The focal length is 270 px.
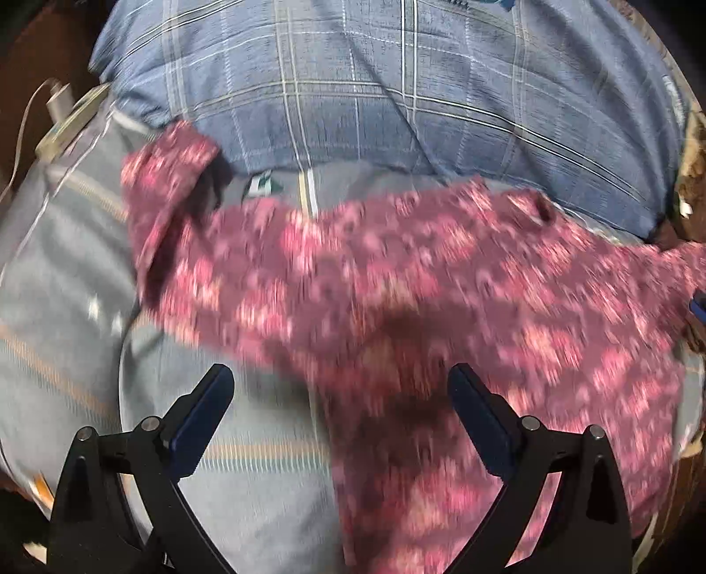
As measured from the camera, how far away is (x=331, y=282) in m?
0.208

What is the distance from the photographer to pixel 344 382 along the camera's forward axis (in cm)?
17.6

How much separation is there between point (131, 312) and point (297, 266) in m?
0.164

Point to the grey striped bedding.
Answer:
(66, 309)

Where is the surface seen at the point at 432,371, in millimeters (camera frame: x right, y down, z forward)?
(59, 53, 171)

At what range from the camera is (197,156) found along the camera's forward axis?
23.7 centimetres

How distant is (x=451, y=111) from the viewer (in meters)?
0.258

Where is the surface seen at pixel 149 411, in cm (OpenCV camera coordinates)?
(-16.6, 10.1, 17.1)

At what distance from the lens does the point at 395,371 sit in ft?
0.573

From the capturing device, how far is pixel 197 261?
0.218 meters

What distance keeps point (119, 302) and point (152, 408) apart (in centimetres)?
10.1

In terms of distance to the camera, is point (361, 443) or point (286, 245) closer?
point (361, 443)

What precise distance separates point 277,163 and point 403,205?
0.565 ft

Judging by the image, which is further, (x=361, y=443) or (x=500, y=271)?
(x=500, y=271)

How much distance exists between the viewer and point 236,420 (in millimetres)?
175

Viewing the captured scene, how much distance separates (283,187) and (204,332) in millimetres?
174

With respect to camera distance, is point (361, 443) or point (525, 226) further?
point (525, 226)

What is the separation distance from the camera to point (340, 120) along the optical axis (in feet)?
0.903
